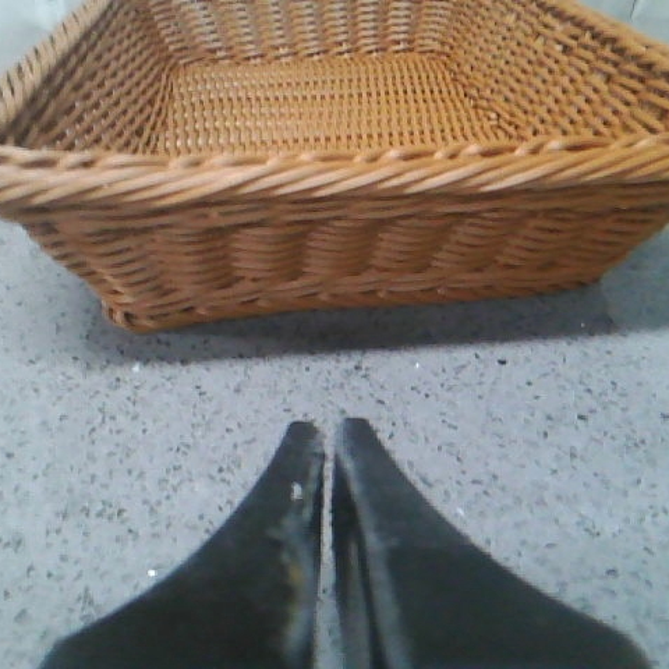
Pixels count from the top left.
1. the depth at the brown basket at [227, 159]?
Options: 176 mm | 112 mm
176 mm
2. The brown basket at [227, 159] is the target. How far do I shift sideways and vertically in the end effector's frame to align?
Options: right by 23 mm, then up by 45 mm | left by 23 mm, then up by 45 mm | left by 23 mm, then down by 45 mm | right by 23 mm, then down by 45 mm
left by 23 mm, then up by 45 mm
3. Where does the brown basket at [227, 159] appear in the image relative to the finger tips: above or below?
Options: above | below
above
